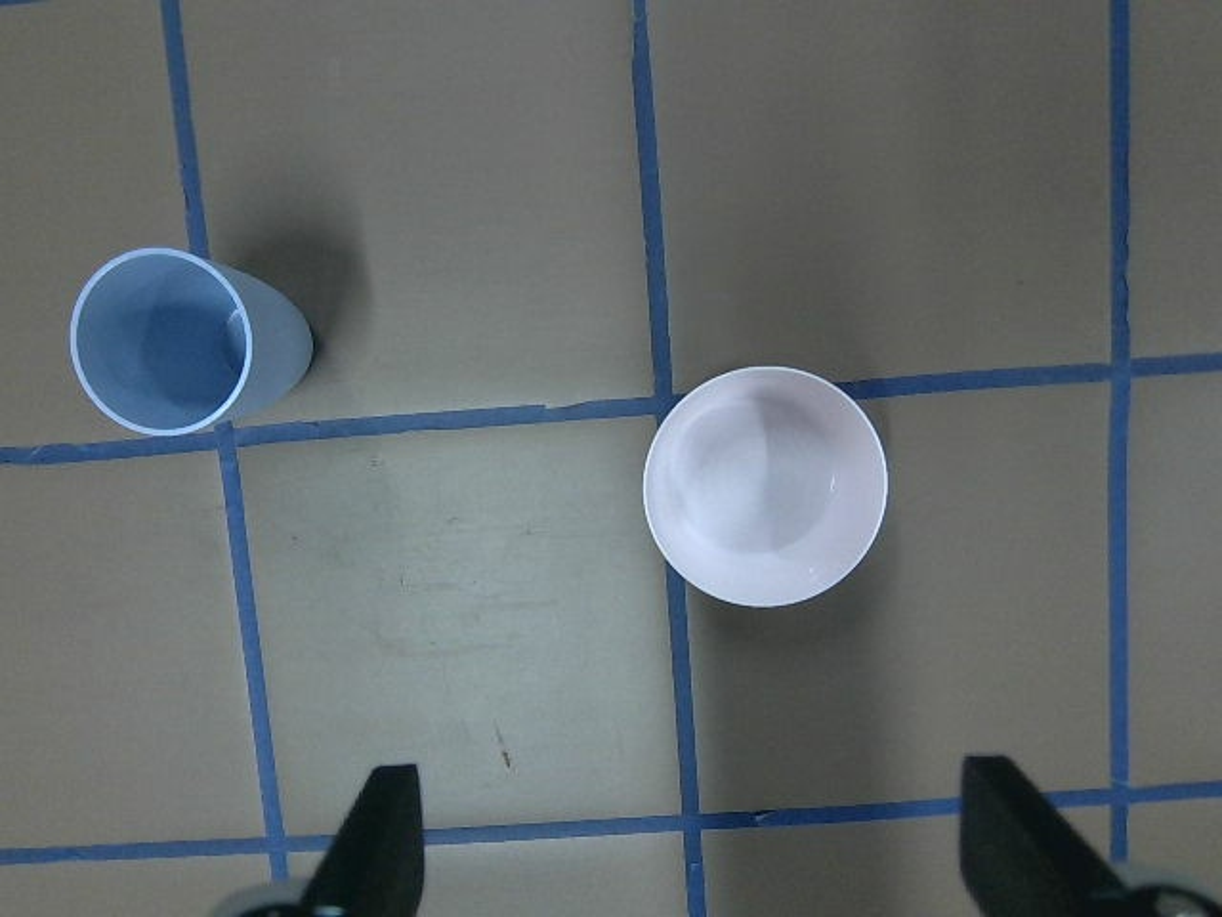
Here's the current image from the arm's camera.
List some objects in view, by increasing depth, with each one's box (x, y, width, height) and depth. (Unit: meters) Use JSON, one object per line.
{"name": "blue cup", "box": [69, 248, 244, 188], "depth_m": 0.434}
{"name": "white bowl", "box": [643, 367, 245, 241], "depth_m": 0.477}

